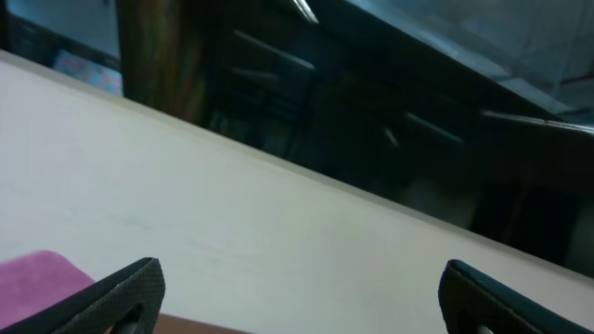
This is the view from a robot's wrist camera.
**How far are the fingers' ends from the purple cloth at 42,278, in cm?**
43.5 centimetres

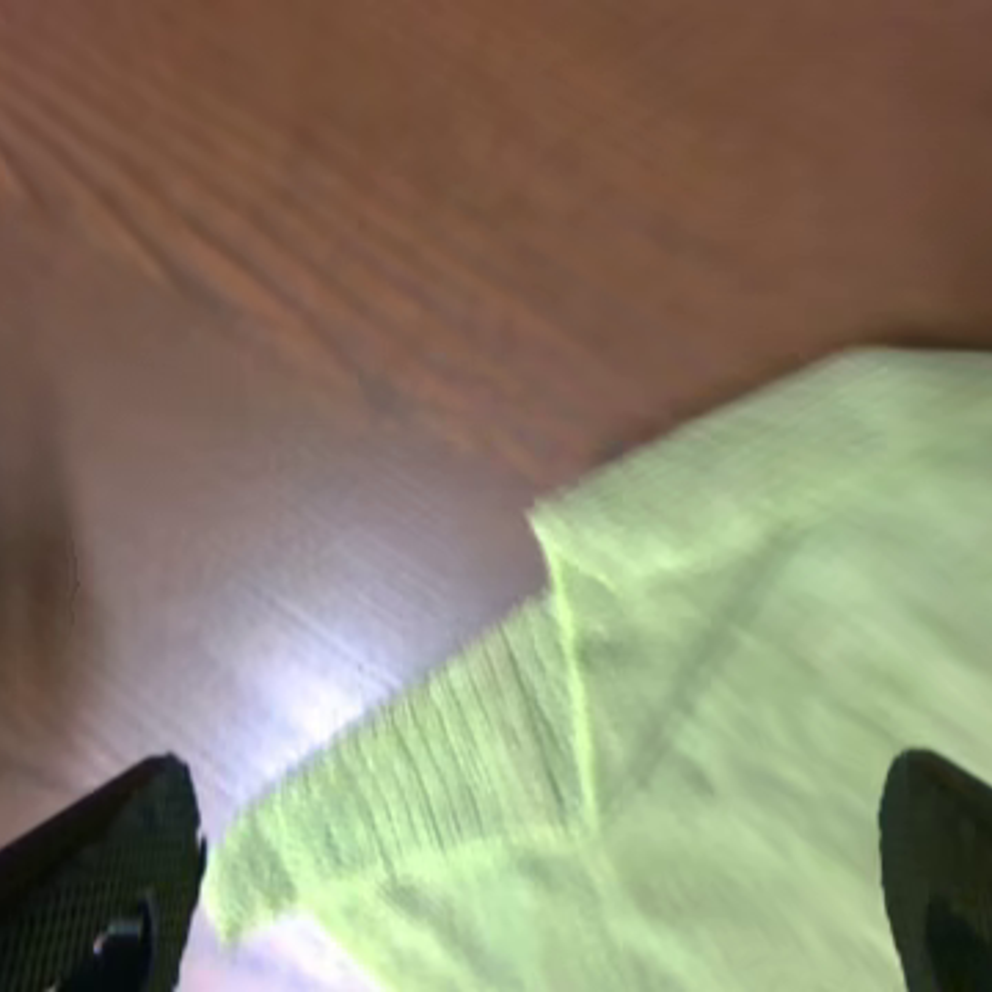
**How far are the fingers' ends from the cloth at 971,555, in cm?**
20.7 centimetres

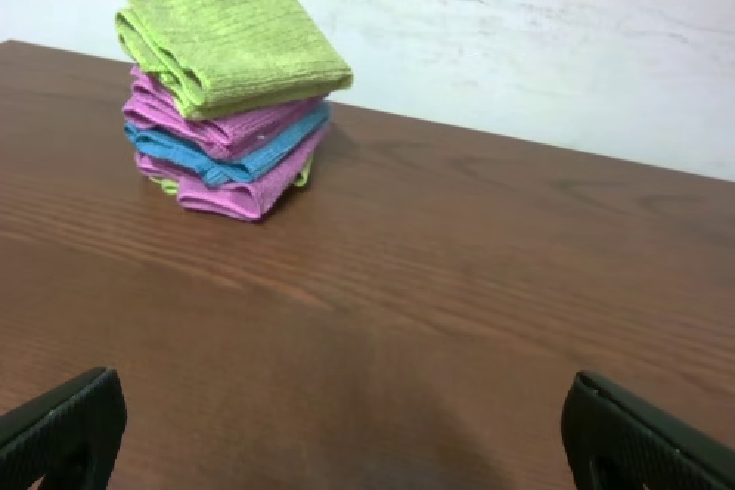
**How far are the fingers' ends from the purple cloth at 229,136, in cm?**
27.3 centimetres

